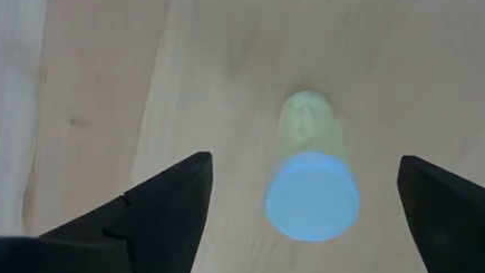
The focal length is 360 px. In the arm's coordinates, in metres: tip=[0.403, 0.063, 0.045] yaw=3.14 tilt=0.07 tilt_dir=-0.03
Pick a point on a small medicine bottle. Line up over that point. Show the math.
Small medicine bottle: at (312, 173)
Going straight down, the gripper lands at: (307, 171)
Error right in the picture: about 0.001 m
Error up in the picture: about 0.006 m
Picture right, in the arm's axes = (cos(yaw), sin(yaw)) = (cos(3.14), sin(3.14)) = (-1.000, 0.002)
Picture up, in the arm's axes = (-sin(yaw), cos(yaw)) = (-0.002, -1.000)
Move = error right * picture right + error up * picture up = 0.001 * (-1.000, 0.002) + 0.006 * (-0.002, -1.000) = (-0.001, -0.006) m
Target = tip + move = (0.403, 0.063) + (-0.001, -0.006) = (0.402, 0.057) m
Length of the move = sqrt((-0.001)^2 + (-0.006)^2) = 0.006 m
Lined up before moving (within 0.02 m)? 0.006 < 0.02, so yes
